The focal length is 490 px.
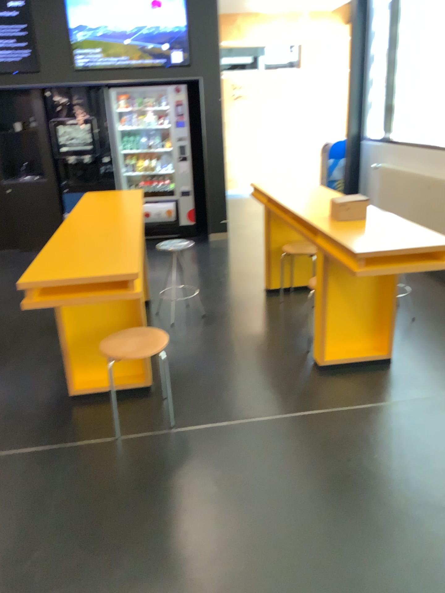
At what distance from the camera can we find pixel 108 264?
2.30 m

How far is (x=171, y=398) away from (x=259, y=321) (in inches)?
46.8

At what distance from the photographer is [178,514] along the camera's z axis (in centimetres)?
200

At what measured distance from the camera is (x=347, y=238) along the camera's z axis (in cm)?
256

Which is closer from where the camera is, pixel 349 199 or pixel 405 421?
pixel 405 421

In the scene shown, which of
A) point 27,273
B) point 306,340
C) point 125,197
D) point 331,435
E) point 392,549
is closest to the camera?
point 392,549

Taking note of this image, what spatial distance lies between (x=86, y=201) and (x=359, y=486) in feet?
9.45

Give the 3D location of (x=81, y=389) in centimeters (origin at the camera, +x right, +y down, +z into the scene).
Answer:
(-81, 58, 284)

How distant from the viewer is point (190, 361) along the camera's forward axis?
3.21 metres

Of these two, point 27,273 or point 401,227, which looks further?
point 401,227

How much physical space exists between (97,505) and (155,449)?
15.8 inches

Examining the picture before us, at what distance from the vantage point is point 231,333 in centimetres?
359

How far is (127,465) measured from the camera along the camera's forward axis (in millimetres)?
2285

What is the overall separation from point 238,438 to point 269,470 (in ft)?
0.90

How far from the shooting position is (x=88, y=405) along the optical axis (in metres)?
2.78

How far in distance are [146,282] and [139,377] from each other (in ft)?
5.94

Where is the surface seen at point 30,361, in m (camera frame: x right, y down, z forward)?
(-1.31, 0.49, 3.35)

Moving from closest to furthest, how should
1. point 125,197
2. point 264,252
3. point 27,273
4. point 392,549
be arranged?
point 392,549, point 27,273, point 125,197, point 264,252

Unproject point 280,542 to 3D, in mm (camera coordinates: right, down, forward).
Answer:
(223, 955, 1852)

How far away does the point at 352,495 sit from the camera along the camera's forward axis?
2.05m

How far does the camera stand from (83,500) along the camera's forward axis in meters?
2.09

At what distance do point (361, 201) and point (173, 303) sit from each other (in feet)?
6.18

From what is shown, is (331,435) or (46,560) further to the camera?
(331,435)
